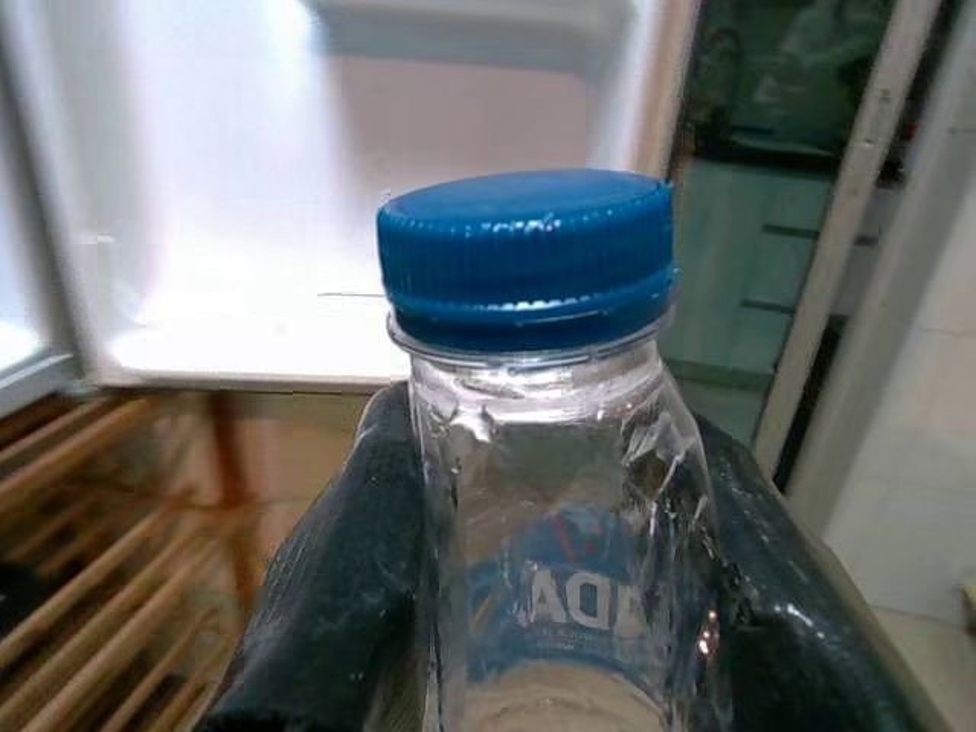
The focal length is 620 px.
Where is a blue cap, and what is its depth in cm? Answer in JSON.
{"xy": [543, 260], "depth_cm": 5.9}
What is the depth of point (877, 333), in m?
0.90
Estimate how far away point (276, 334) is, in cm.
37.9
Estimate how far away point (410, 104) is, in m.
0.34
